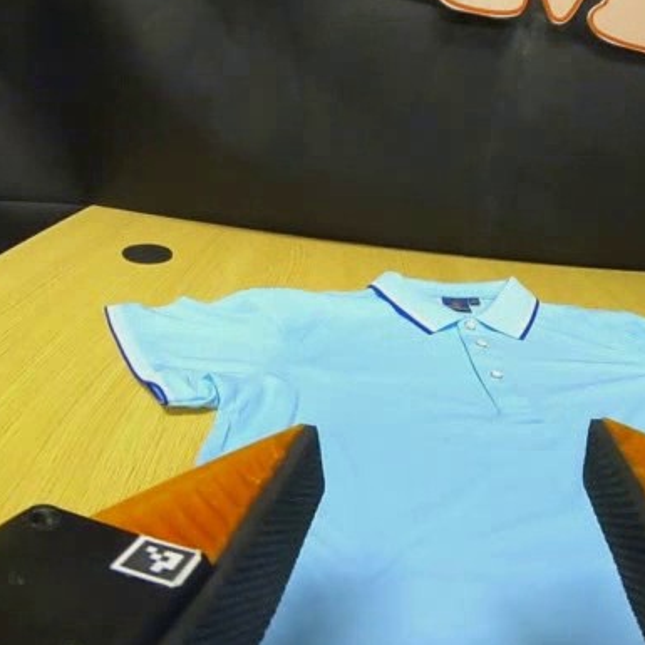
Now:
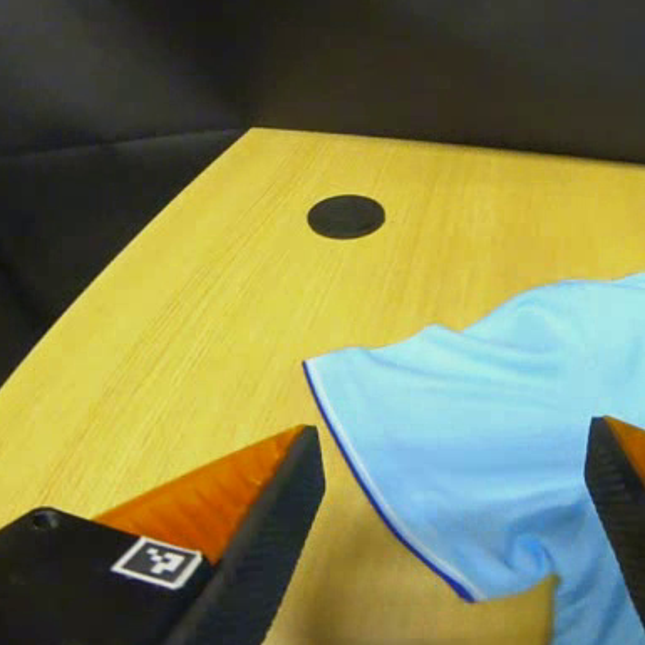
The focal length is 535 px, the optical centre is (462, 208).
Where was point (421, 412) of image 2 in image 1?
[162, 334]
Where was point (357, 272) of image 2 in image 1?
[144, 282]
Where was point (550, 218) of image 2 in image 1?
[278, 263]
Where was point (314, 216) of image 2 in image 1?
[123, 253]
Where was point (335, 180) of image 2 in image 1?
[143, 236]
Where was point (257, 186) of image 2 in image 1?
[84, 238]
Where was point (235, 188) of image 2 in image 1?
[67, 239]
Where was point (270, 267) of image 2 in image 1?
[83, 278]
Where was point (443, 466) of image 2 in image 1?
[167, 356]
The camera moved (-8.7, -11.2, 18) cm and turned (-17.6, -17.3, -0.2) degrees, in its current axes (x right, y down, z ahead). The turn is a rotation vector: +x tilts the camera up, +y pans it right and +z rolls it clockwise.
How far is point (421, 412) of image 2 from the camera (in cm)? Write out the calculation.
Same point in image 1: (162, 334)
Lens distortion: too large to triangulate
Depth ~ 21.8 cm
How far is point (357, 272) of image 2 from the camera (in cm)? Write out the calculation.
Same point in image 1: (144, 282)
Lens distortion: too large to triangulate
Depth ~ 30.5 cm
